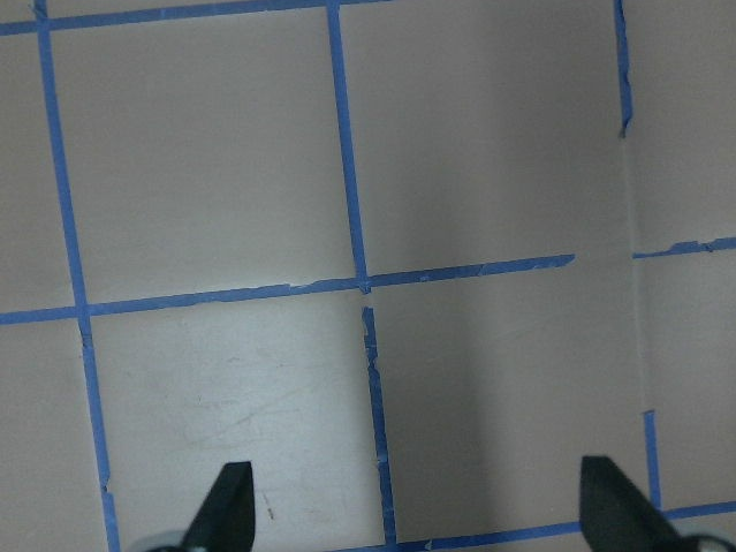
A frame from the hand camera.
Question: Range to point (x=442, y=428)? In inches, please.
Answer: 18.5

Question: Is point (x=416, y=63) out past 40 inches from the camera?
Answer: no

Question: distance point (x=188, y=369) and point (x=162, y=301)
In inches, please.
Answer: 2.5

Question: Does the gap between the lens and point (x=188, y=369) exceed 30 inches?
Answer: no

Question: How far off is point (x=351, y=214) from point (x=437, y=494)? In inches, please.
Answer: 10.2

